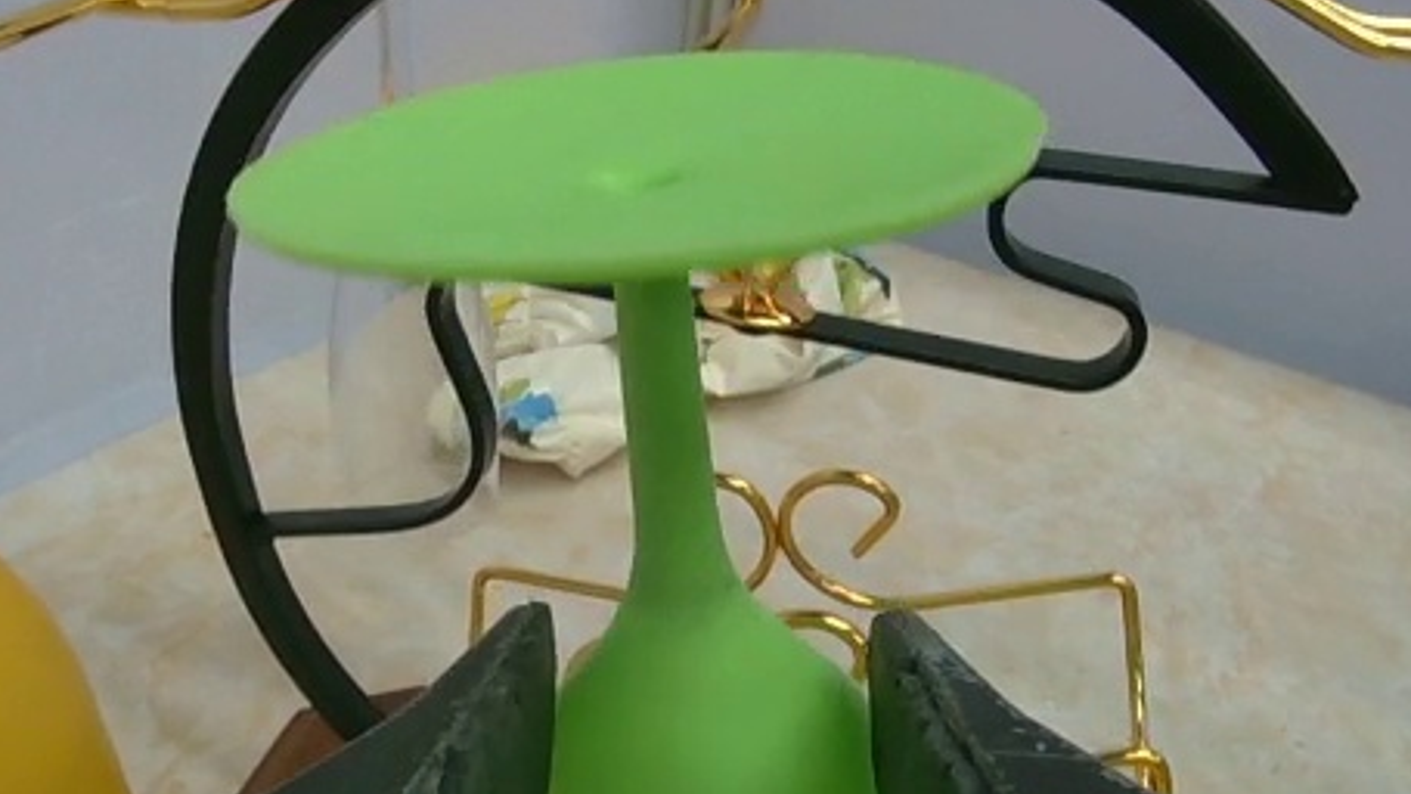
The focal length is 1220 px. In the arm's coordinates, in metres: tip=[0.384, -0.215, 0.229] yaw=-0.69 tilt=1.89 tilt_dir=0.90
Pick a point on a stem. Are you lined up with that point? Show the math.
Stem: pixel (680, 566)
Going straight down, the gripper lands at: (715, 638)
Offset right in the image ≈ -0.005 m
Offset up in the image ≈ -0.010 m, after correcting for the viewing angle (in raw pixels, the point is above the landing spot)
Image right, in the arm's axes = (cos(yaw), sin(yaw)) = (cos(-0.69), sin(-0.69)) = (0.771, -0.637)
Image up, in the arm's axes = (-sin(yaw), cos(yaw)) = (0.637, 0.771)
Move = offset right * image right + offset up * image up = -0.005 * (0.771, -0.637) + (-0.010) * (0.637, 0.771) = (-0.010, -0.005) m
Goal = tip + move = (0.384, -0.215) + (-0.010, -0.005) = (0.374, -0.220) m
Distance to move = sqrt((-0.010)^2 + (-0.005)^2) = 0.011 m
Lined up (within 0.02 m)? 0.011 < 0.02, so yes
